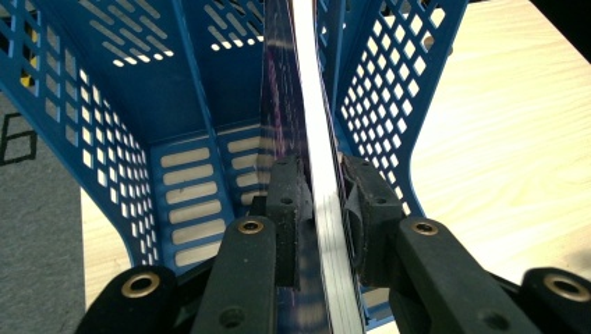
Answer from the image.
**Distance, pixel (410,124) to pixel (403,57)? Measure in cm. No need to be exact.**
6

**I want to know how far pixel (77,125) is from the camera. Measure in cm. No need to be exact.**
19

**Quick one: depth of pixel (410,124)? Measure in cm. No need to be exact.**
26

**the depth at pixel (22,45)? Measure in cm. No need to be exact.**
16

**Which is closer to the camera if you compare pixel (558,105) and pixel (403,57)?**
pixel (403,57)

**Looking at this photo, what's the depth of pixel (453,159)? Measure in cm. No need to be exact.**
41

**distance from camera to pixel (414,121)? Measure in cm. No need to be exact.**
26

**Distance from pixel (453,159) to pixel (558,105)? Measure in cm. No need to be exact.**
22

